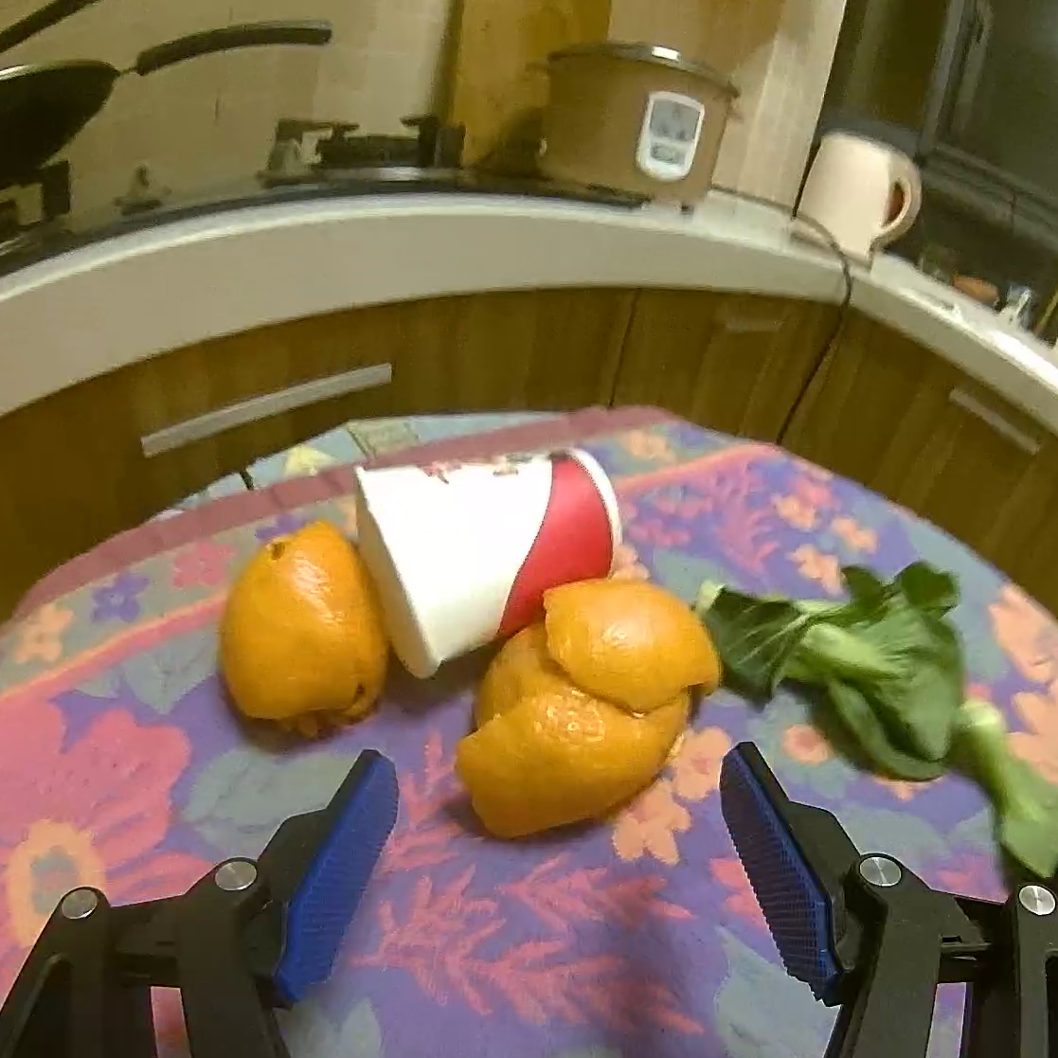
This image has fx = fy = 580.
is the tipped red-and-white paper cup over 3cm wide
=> Yes.
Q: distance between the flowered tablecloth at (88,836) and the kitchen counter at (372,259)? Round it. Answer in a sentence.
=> Going straight from the flowered tablecloth to the kitchen counter covers 27cm.
